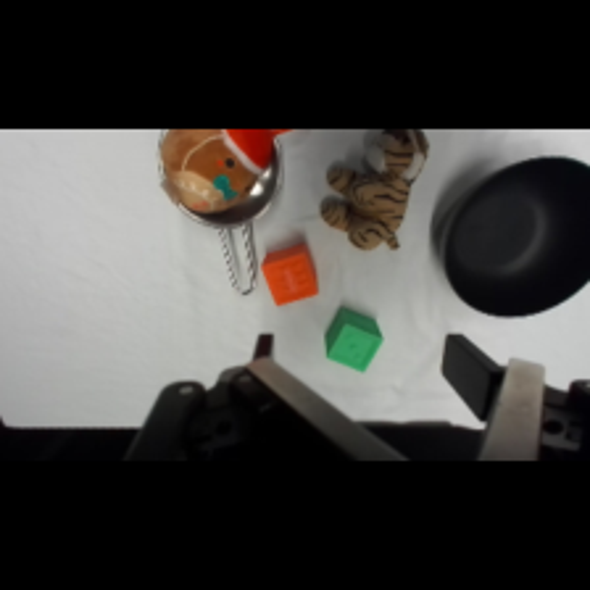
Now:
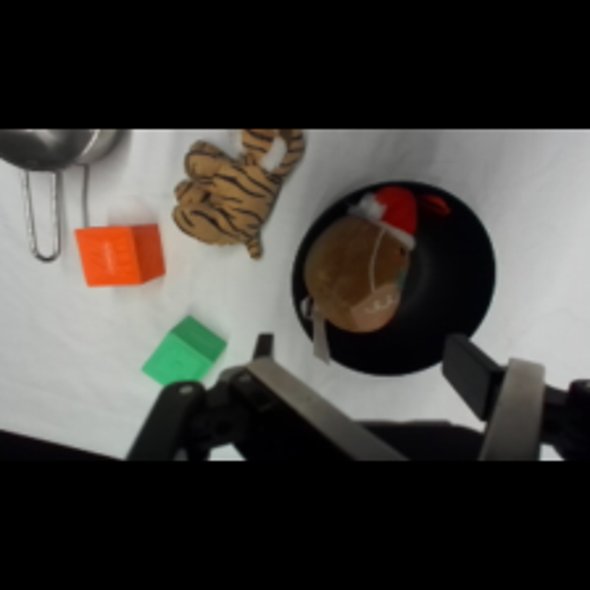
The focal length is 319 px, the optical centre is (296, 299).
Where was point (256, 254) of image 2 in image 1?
[394, 246]
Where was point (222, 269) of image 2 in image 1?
[364, 264]
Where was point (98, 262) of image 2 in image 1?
[282, 285]
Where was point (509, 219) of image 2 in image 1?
out of view
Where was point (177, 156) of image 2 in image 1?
[314, 184]
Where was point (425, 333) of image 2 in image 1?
[551, 273]
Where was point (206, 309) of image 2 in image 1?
[355, 298]
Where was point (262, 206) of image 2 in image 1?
[405, 208]
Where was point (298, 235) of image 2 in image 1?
[424, 220]
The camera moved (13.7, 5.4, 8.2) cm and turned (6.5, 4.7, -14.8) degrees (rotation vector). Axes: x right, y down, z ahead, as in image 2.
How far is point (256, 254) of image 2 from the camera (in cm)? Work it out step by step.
In image 1: (394, 246)
Lens distortion: small
Corrected for the turn = (394, 246) rotated by (-6.5, -4.7, 14.8) degrees = (371, 306)
Disparity in x = 371 − 256 = 115 px
Pixels from centre = 371 − 296 = 75 px
Depth = (focal length × move right − pixels from centre × move ahead) / disparity = (319 × 13.7 − 75 × 8.2) / 115 = (4370.3 − 615) / 115 = 3755.3 / 115 = 32.7 cm
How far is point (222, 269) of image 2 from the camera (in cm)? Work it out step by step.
In image 1: (364, 264)
Lens distortion: small
Corrected for the turn = (364, 264) rotated by (-6.5, -4.7, 14.8) degrees = (339, 315)
Disparity in x = 339 − 222 = 117 px
Pixels from centre = 339 − 296 = 43 px
Depth = (focal length × move right − pixels from centre × move ahead) / disparity = (319 × 13.7 − 43 × 8.2) / 117 = (4370.3 − 352.6) / 117 = 4017.7 / 117 = 34.3 cm
